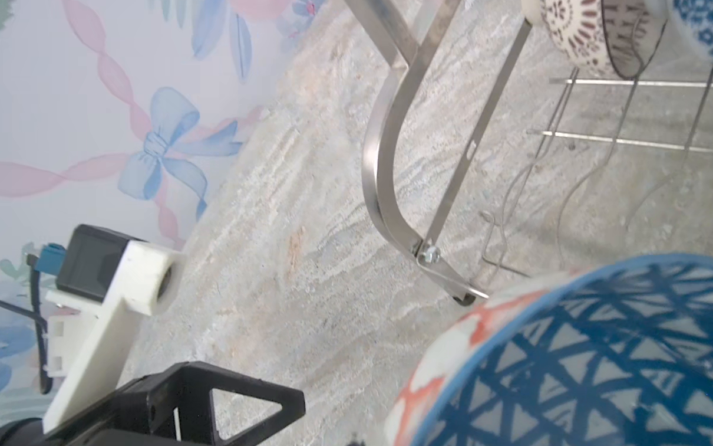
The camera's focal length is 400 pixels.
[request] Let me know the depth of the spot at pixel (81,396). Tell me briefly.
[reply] 19.0 cm.
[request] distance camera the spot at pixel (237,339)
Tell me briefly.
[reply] It's 41.9 cm away.
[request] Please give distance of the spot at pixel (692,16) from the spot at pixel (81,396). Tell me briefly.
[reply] Looks like 31.8 cm.
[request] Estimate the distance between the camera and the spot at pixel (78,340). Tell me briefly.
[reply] I'd say 19.6 cm.
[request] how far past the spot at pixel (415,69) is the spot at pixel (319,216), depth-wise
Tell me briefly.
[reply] The spot at pixel (319,216) is 22.1 cm farther back.
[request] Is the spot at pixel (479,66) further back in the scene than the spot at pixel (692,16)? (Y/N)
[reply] Y
